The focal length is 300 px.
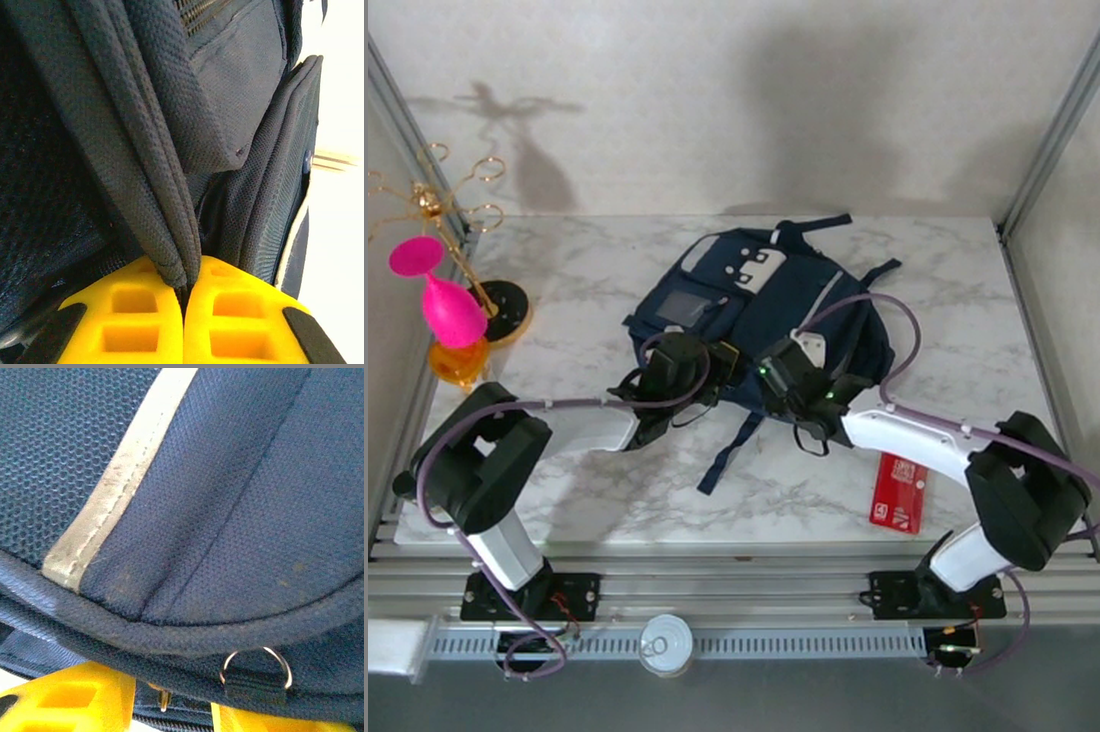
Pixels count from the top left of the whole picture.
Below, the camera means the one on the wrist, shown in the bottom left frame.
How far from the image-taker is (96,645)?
0.078m

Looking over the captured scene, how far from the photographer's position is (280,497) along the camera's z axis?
8.2cm

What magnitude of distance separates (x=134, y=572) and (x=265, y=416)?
0.060 m

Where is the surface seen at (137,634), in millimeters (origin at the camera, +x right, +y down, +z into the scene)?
(-11, 21, 73)

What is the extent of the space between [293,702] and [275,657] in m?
0.015

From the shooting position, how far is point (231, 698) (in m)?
0.063

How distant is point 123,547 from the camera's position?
82 millimetres

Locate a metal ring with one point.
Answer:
[256, 667]

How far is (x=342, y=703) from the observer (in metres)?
0.062

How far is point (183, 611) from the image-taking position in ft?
0.247

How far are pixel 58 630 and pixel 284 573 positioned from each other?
63mm

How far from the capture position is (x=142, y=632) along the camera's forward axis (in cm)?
7.3

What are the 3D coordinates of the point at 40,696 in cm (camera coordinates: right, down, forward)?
(-3.1, 3.2, 6.4)

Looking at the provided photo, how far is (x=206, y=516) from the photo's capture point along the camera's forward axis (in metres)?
0.084

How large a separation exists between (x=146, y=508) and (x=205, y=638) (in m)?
0.040
